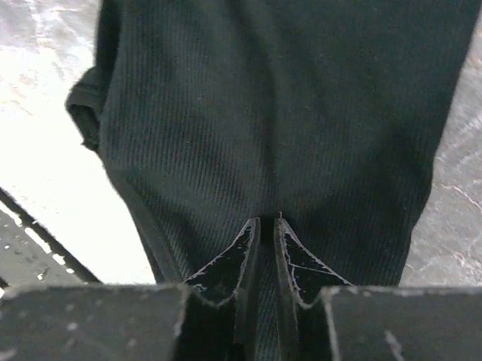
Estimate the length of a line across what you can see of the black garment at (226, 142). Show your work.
Real span ≈ 15.7 cm
Edges: (85, 142), (438, 142)
Apparent span = 438 − 85 = 353 px
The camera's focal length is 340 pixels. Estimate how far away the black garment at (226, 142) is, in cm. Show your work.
Depth = focal length × real span / apparent span = 340 × 15.7 / 353 = 15.1 cm
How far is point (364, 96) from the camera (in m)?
0.132
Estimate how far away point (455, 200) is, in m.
0.138
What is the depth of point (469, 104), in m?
0.129
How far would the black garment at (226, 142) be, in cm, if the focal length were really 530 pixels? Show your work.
Depth = focal length × real span / apparent span = 530 × 15.7 / 353 = 23.6 cm
